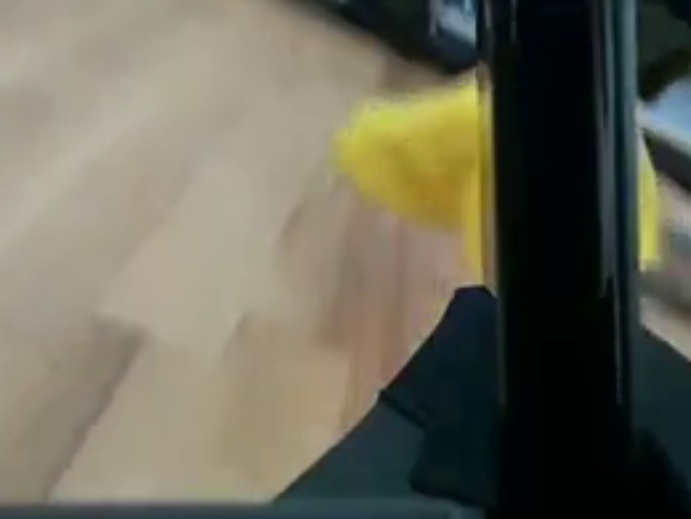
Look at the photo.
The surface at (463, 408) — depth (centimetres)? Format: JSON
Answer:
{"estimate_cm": 7.4}
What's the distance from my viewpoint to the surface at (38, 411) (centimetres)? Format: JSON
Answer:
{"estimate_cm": 25.9}
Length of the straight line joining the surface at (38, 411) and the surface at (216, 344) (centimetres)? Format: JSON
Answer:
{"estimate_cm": 6.7}
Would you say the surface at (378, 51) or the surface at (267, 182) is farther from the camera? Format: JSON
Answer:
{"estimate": "surface at (378, 51)"}
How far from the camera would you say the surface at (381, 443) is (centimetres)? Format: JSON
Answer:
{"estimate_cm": 6.9}
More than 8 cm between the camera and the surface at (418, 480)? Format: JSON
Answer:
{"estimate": false}
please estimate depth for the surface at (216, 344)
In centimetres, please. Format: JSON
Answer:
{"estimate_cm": 31.0}
